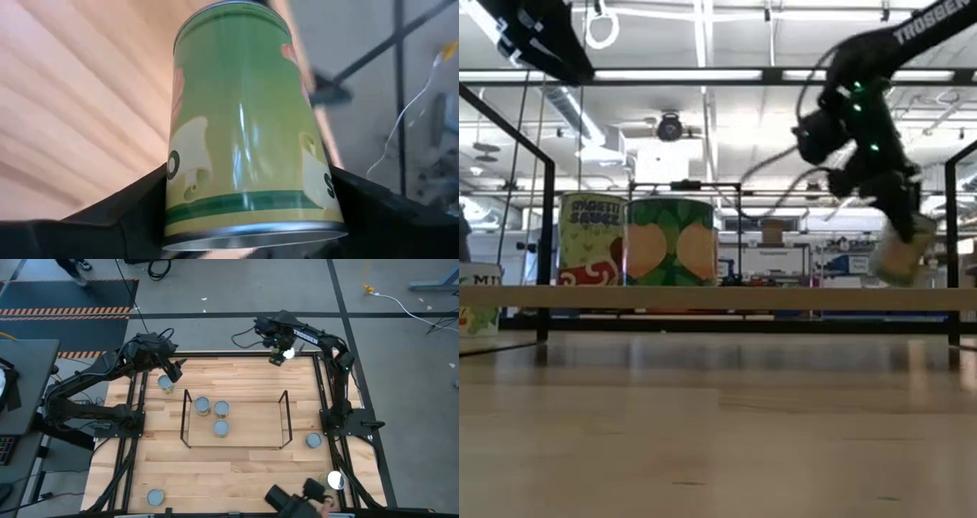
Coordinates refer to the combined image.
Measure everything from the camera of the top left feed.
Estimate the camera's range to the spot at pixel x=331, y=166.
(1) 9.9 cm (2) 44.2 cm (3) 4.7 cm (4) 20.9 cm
(1) 9.9 cm
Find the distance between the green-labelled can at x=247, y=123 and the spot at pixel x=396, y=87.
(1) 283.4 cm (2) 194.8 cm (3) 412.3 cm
(2) 194.8 cm
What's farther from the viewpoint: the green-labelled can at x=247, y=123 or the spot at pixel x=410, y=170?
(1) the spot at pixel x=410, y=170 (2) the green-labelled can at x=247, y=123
(1) the spot at pixel x=410, y=170
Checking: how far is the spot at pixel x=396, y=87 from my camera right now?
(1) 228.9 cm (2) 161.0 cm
(2) 161.0 cm
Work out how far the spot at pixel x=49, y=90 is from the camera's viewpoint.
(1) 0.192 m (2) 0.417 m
(1) 0.192 m
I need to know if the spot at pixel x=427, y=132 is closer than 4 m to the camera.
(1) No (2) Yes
(2) Yes
